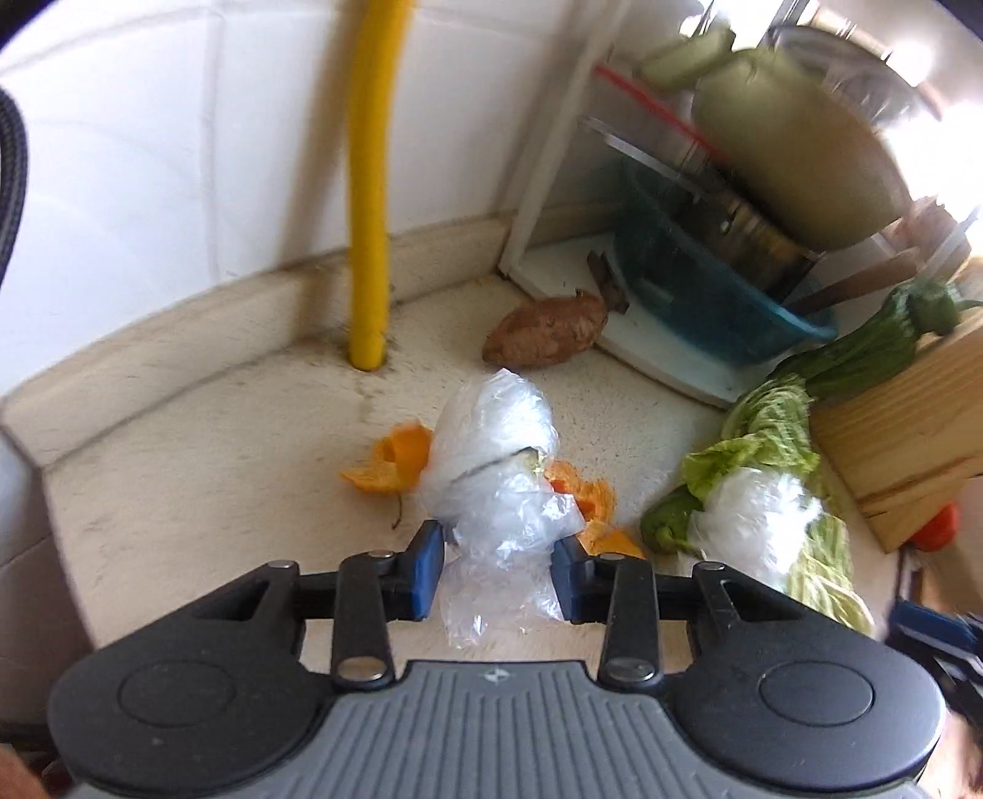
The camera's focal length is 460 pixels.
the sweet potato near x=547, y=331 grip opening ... 0.038 m
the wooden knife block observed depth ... 0.301 m
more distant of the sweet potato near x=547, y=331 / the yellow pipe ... the sweet potato
